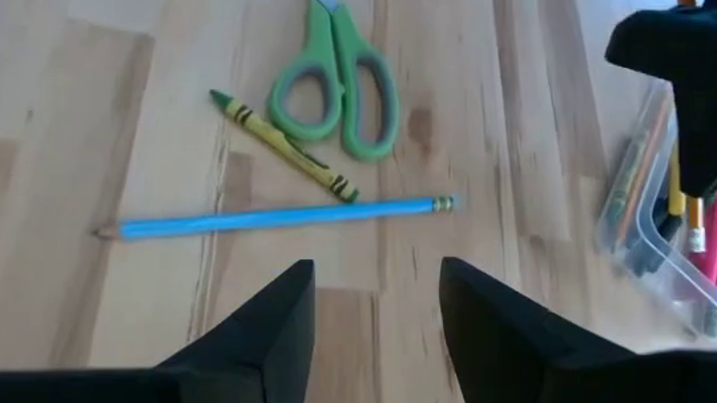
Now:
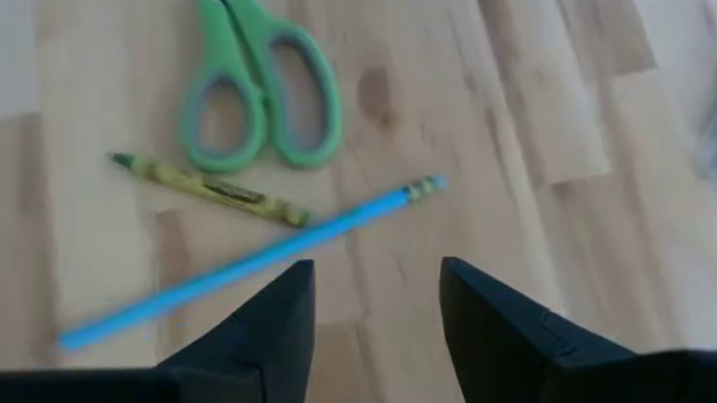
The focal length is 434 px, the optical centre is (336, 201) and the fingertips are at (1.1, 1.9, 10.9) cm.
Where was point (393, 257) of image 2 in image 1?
[410, 248]
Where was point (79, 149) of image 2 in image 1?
[180, 77]
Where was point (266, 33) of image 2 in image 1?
[357, 52]
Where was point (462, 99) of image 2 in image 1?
[480, 152]
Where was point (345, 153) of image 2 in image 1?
[391, 159]
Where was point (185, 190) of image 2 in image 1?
[264, 141]
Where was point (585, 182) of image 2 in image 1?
[553, 243]
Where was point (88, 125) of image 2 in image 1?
[194, 62]
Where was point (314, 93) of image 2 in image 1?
[379, 108]
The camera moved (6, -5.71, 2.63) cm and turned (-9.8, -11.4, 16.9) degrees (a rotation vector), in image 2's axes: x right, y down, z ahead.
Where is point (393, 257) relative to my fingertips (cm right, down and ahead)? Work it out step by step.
Match in image 1: (410, 248)
Lens distortion: small
Without the rotation = (410, 248) rotated by (9.8, 11.4, -16.9) degrees = (502, 137)
Shift in y = 137 - 257 = -120 px
Pixels from centre = 137 - 201 = -64 px
Depth = (focal length * move down - pixels from centre * move ahead) / shift = (434 * (-5.71) - (-64) * 2.63) / (-120) = (-2478.14 - (-168.32)) / (-120) = -2309.82 / (-120) = 19.2 cm
Right of the camera = (x - centre x) * depth / focal length = (393 - 336) * 19.2 / 434 = 2.5 cm
Down from the camera = (y - centre y) * depth / focal length = (257 - 201) * 19.2 / 434 = 2.5 cm
Offset = (right, down, depth) - fingertips = (2.5, 2.5, 19.2) - (1.1, 1.9, 10.9) = (1.4, 0.6, 8.3) cm
Between the fingers? no
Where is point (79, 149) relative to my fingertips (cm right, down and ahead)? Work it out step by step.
Match in image 1: (180, 77)
Lens distortion: small
Without the rotation = (180, 77) rotated by (9.8, 11.4, -16.9) degrees = (226, 42)
Shift in x = 226 - 79 = 147 px
Pixels from centre = 226 - 336 = -110 px
Depth = (focal length * move right - pixels from centre * move ahead) / shift = (434 * 6 - (-110) * 2.63) / 147 = (2604 - (-289.3)) / 147 = 2893.3 / 147 = 19.7 cm
Right of the camera = (x - centre x) * depth / focal length = (79 - 336) * 19.7 / 434 = -11.7 cm
Down from the camera = (y - centre y) * depth / focal length = (149 - 201) * 19.7 / 434 = -2.4 cm
Offset = (right, down, depth) - fingertips = (-11.7, -2.4, 19.7) - (1.1, 1.9, 10.9) = (-12.8, -4.3, 8.8) cm
Between the fingers? no
